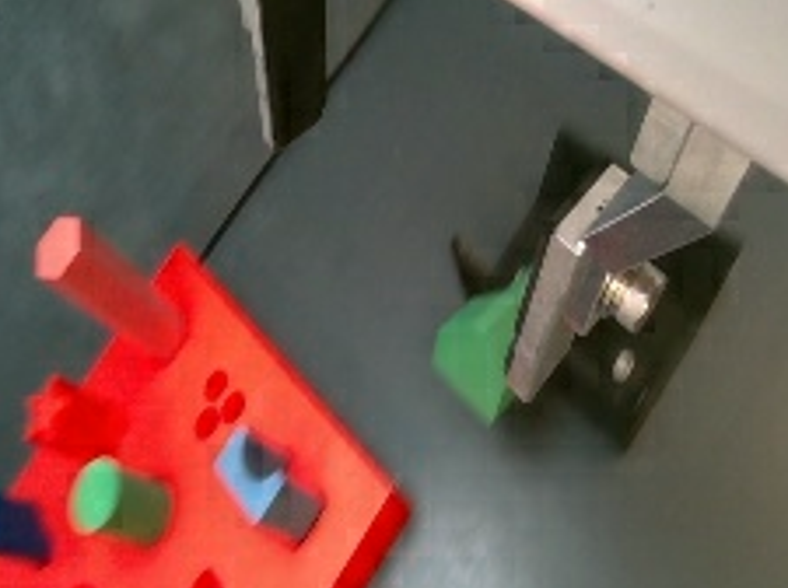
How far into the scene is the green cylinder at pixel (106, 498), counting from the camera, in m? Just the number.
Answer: 0.314
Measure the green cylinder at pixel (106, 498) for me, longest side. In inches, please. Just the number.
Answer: 2.2
